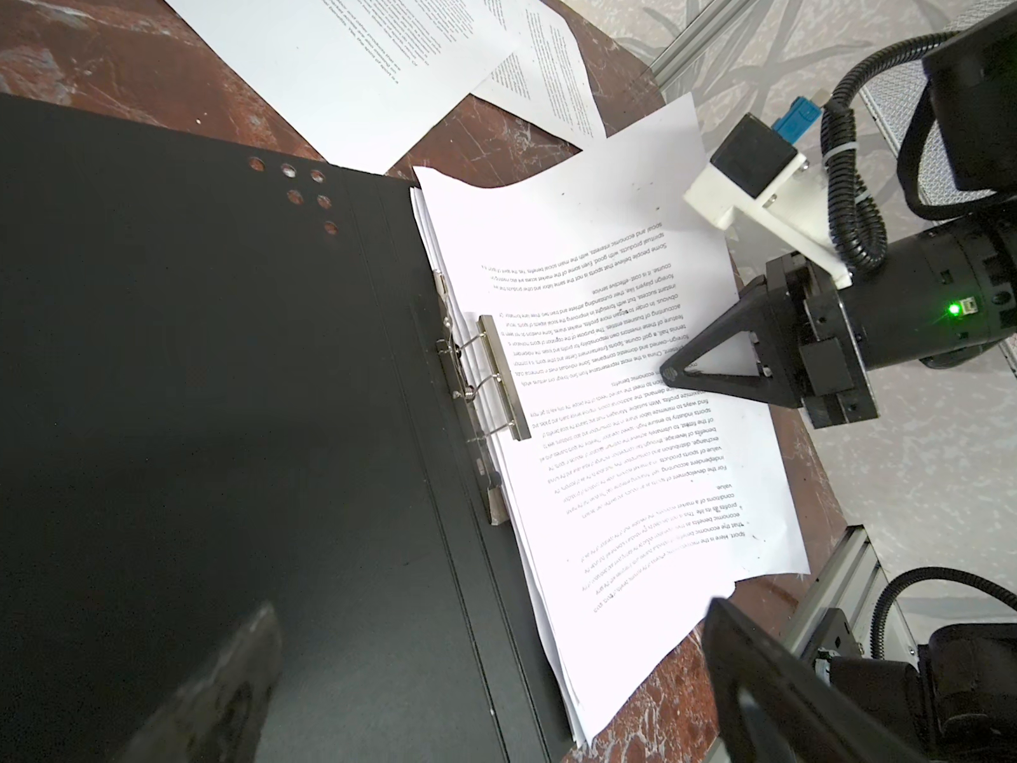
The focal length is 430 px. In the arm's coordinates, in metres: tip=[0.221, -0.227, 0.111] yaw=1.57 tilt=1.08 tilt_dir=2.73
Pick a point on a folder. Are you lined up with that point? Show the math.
Folder: at (145, 331)
Going straight down, the gripper lands at: (332, 623)
Error right in the image ≈ -0.085 m
Error up in the image ≈ 0.092 m
Image right, in the arm's axes = (cos(yaw), sin(yaw)) = (cos(1.57), sin(1.57)) = (0.001, 1.000)
Image up, in the arm's axes = (-sin(yaw), cos(yaw)) = (-1.000, 0.001)
Move = error right · image right + error up · image up = -0.085 · (0.001, 1.000) + 0.092 · (-1.000, 0.001) = (-0.092, -0.085) m
Target = tip + move = (0.221, -0.227) + (-0.092, -0.085) = (0.129, -0.312) m
Distance to move = √((-0.092)² + (-0.085)²) = 0.125 m
Lined up (within 0.02 m)? 0.125 ≥ 0.02, so no
